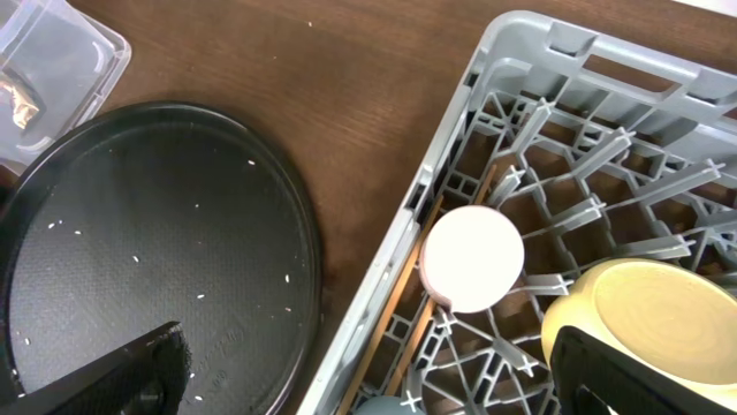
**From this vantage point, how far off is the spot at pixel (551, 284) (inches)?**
Around 9.4 in.

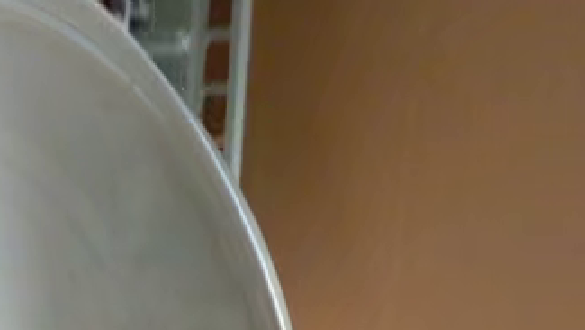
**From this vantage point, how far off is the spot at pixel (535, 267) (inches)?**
Around 15.8 in.

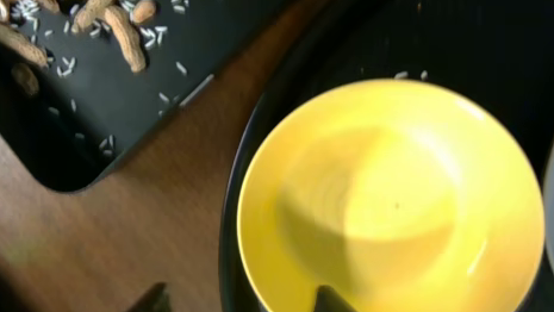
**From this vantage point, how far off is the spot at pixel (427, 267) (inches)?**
Around 7.9 in.

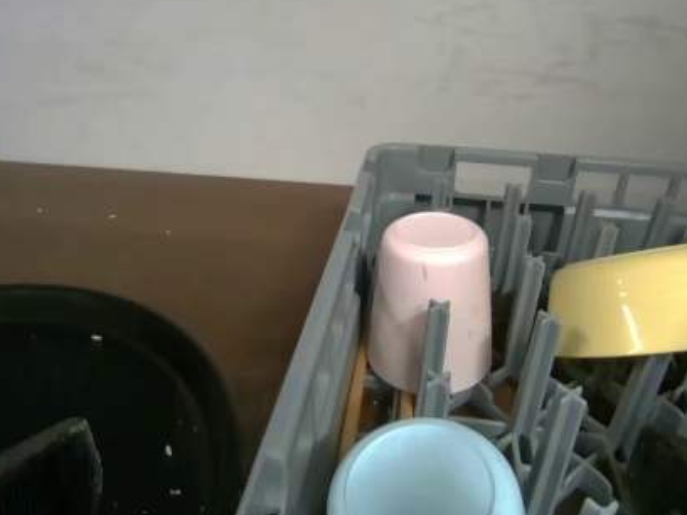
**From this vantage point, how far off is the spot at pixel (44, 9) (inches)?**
Around 23.1 in.

